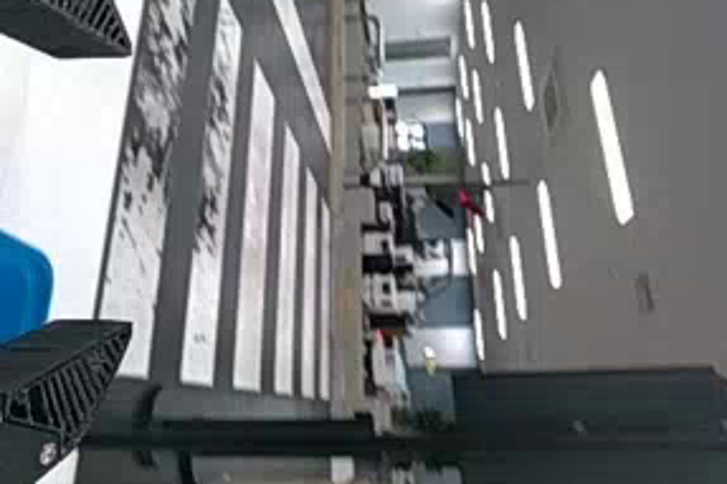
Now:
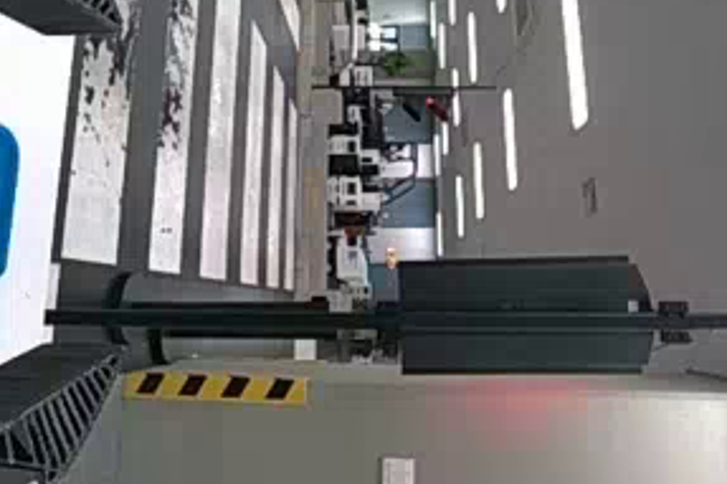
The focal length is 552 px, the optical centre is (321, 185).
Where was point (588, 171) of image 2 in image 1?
[640, 266]
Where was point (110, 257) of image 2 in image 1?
[141, 369]
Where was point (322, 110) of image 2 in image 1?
[355, 209]
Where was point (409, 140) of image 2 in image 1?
[442, 236]
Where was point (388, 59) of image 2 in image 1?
[418, 157]
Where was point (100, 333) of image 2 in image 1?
[128, 456]
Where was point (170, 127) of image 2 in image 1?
[206, 231]
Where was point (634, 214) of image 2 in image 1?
[698, 312]
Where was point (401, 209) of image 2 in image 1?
[437, 308]
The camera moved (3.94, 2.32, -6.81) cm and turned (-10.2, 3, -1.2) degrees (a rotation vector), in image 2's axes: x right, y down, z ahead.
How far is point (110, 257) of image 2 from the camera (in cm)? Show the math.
Match in image 1: (141, 369)
Lens distortion: small
Corrected for the turn = (141, 369) rotated by (10.2, -3, 1.2) degrees = (114, 263)
Parallax in y = 263 - 257 = 6 px, too small to triangulate
Depth by eye ≈ 225.6 cm
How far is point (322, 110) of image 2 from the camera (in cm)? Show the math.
Match in image 1: (355, 209)
Lens distortion: small
Corrected for the turn = (355, 209) rotated by (10.2, -3, 1.2) degrees = (327, 111)
Parallax in x = 327 - 322 = 5 px, too small to triangulate
Depth by eye ≈ 678.8 cm
